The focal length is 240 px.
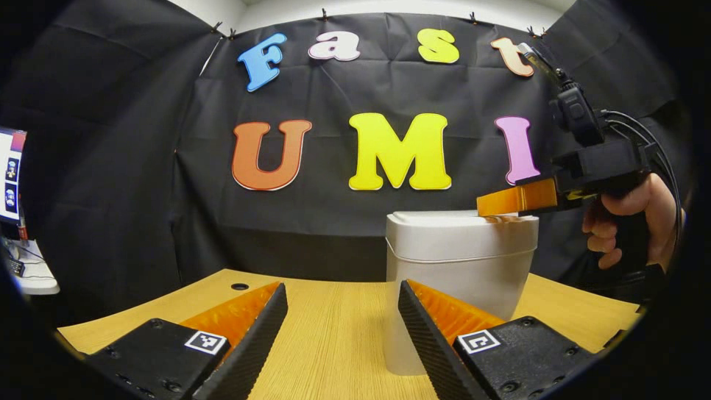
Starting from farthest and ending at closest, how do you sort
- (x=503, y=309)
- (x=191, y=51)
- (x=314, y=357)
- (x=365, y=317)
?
(x=191, y=51) → (x=365, y=317) → (x=314, y=357) → (x=503, y=309)

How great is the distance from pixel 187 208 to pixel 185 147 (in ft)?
0.868

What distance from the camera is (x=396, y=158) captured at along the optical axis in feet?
2.485

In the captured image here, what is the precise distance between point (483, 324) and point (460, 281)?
14.4 centimetres

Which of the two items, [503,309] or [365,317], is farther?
[365,317]

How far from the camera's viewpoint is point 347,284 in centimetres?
68.4

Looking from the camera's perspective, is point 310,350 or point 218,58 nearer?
point 310,350

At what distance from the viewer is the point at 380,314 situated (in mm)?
491

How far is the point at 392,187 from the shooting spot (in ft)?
2.464

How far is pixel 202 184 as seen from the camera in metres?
0.720

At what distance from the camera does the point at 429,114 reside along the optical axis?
756 millimetres

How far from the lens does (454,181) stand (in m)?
0.754

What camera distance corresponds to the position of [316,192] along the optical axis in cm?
74.8

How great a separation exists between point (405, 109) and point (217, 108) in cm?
73.6

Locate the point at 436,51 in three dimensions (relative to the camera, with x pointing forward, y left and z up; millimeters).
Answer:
(758, -351, 703)

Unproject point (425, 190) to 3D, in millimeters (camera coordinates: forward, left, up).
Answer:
(752, -233, 35)

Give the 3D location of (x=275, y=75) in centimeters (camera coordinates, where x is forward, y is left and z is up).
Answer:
(79.8, 32.7, 57.7)

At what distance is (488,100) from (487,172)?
1.083ft

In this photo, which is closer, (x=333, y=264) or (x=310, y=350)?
(x=310, y=350)

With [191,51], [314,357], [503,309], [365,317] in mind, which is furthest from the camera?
[191,51]

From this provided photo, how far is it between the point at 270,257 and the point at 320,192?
0.300 metres

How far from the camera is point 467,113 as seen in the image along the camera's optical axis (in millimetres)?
746

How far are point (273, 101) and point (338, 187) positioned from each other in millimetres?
464
